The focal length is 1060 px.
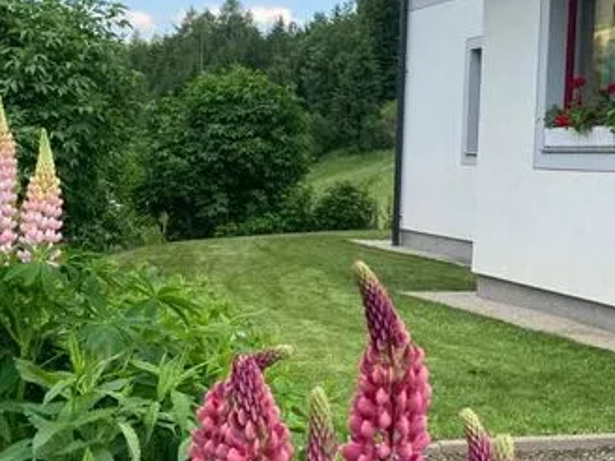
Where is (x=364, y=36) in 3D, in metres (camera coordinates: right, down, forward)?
(2.75, -9.31, 50.47)

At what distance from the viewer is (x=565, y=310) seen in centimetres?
932

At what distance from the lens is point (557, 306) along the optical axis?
9.43 m

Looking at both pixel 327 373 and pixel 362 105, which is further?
pixel 362 105

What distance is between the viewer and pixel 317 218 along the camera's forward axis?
21918mm

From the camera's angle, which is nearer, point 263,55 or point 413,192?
point 413,192

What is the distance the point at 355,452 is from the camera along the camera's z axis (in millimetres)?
1408

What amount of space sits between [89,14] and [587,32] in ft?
18.0

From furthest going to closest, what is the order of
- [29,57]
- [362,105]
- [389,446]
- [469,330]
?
[362,105] > [29,57] > [469,330] > [389,446]

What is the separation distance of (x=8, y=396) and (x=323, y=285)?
7461mm

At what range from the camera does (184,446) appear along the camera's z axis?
2.94 m

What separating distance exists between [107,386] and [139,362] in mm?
252

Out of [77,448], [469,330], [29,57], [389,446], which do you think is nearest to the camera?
[389,446]

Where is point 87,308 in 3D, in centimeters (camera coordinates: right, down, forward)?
(-75, 26, 373)

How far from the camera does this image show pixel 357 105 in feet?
161

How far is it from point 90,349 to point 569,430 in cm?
280

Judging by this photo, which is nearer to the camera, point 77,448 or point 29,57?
point 77,448

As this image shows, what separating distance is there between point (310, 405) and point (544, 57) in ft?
27.9

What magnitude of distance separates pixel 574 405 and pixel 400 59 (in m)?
10.7

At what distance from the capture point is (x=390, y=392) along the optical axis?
4.55 ft

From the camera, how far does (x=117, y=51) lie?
39.0 feet

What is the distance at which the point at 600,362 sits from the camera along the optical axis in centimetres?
706

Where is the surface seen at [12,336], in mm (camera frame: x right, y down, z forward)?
(-959, 343, 3566)
